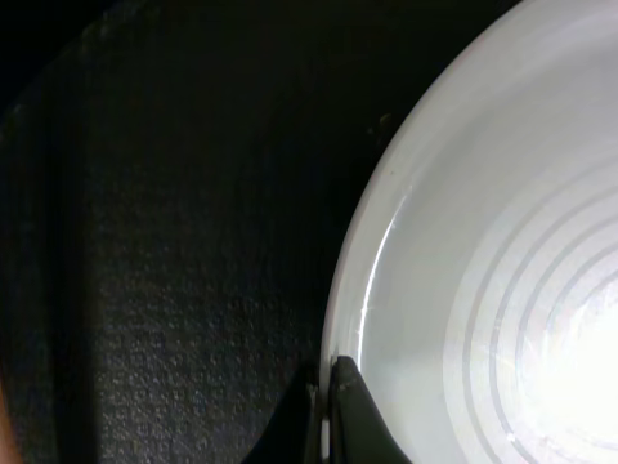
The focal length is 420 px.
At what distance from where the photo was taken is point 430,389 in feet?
0.346

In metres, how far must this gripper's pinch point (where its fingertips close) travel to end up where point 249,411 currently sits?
0.026

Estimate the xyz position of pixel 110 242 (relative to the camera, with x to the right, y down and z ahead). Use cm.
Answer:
(-4.6, 0.3, 9.9)

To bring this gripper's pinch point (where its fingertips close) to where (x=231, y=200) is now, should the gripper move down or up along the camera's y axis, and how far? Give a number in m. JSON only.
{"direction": "up", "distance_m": 0.041}

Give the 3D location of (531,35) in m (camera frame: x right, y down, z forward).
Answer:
(0.052, -0.046, 0.095)

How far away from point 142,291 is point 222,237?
0.023m

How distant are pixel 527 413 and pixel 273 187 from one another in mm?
88

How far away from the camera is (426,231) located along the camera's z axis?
101mm

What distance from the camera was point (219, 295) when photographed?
103 mm

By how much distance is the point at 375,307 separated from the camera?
103 millimetres

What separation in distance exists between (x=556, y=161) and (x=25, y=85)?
12.2cm

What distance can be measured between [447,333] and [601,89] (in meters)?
0.070

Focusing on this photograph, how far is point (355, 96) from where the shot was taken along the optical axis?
9.8 cm

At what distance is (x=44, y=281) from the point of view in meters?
0.099

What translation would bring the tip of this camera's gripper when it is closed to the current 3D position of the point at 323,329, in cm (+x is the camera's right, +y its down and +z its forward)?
(0.0, -1.0, 1.0)

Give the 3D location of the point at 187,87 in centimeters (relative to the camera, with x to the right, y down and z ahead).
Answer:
(-2.7, -3.3, 9.5)

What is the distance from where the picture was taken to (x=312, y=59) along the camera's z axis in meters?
0.096

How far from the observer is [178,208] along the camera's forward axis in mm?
99

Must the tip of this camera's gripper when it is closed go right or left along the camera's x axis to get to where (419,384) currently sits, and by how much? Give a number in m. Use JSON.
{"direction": "right", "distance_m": 0.024}

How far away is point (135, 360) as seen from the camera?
104 millimetres

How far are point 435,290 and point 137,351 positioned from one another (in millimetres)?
75

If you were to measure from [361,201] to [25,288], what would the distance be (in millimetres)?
81
